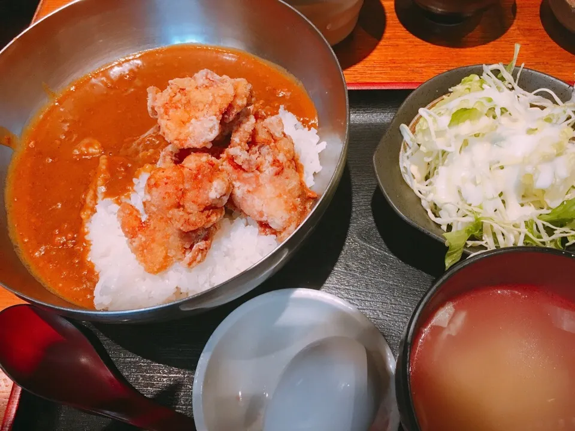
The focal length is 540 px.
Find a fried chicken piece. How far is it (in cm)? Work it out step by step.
Pixel: (267, 176)
Opposite edges: (247, 117), (287, 236)
Apparent size = √((287 - 247)² + (236 - 117)²) = 126 px
Actual size ≈ 7.1 cm
Distance from the camera = focal length × actual size / apparent size = 540 × 7.1 / 126 = 30.4 cm
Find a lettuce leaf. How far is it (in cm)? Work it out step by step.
Pixel: (460, 241)
Opposite edges: (445, 268), (479, 219)
Apparent size = √((479 - 445)² + (268 - 219)²) = 60 px
Actual size ≈ 3.3 cm
Distance from the camera = focal length × actual size / apparent size = 540 × 3.3 / 60 = 29.7 cm
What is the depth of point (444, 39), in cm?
41.2
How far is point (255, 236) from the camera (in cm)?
32.5
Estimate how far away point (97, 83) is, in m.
0.386
